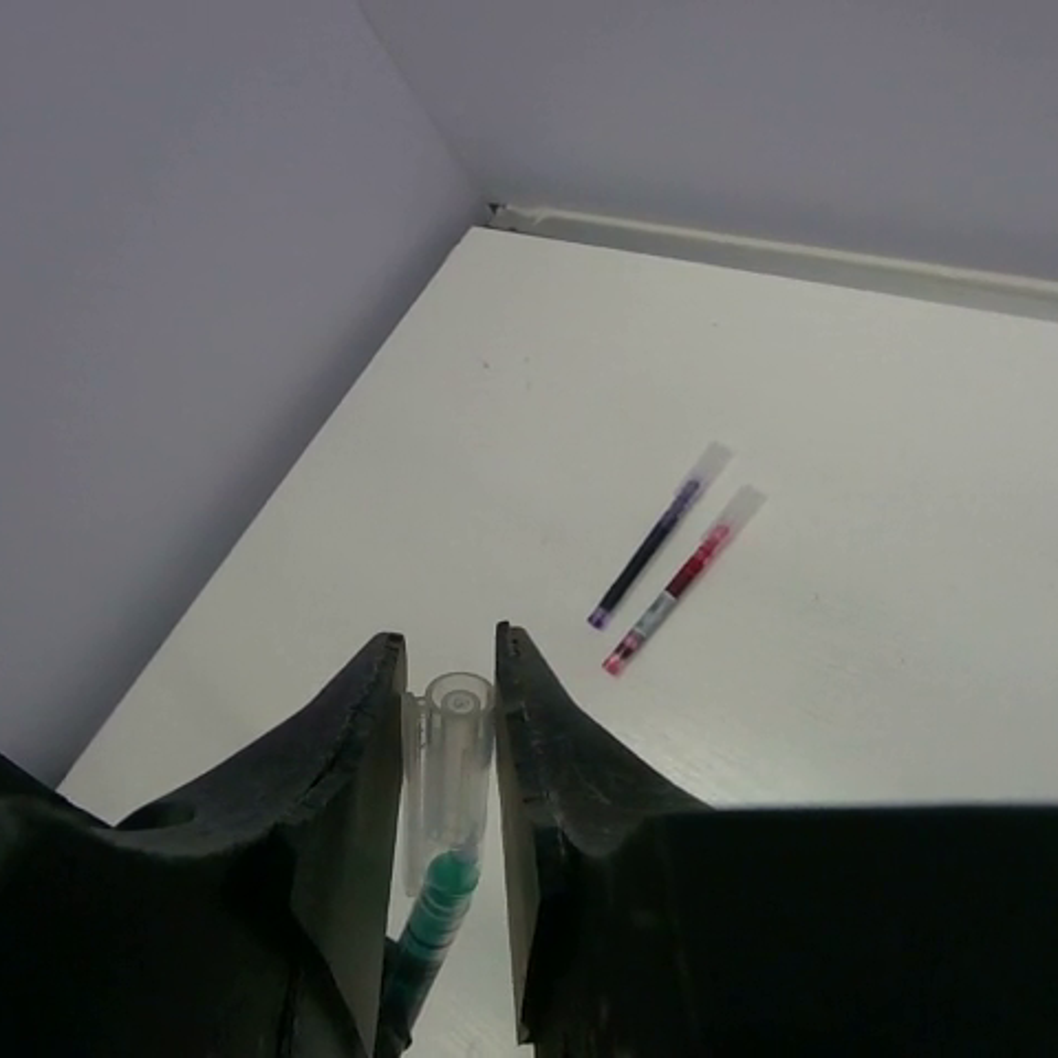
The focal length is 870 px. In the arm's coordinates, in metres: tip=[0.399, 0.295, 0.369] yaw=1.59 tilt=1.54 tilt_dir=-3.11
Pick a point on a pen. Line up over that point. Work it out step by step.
Pen: pixel (746, 501)
Spot straight below the gripper: (832, 983)
Offset right in the image ≈ 0.016 m (measured in the arm's xy plane; from this camera angle, the point appears left of the landing spot)
Offset up in the image ≈ 0.258 m
Image right, in the arm's axes = (cos(yaw), sin(yaw)) = (cos(1.59), sin(1.59)) = (-0.019, 1.000)
Image up, in the arm's axes = (-sin(yaw), cos(yaw)) = (-1.000, -0.019)
Move = offset right × image right + offset up × image up = 0.016 × (-0.019, 1.000) + 0.258 × (-1.000, -0.019) = (-0.258, 0.011) m
New position = tip + move = (0.399, 0.295) + (-0.258, 0.011) = (0.141, 0.306) m
Distance to move = √((-0.258)² + 0.011²) = 0.258 m
Lined up before moving (within 0.02 m)? 0.258 ≥ 0.02, so no
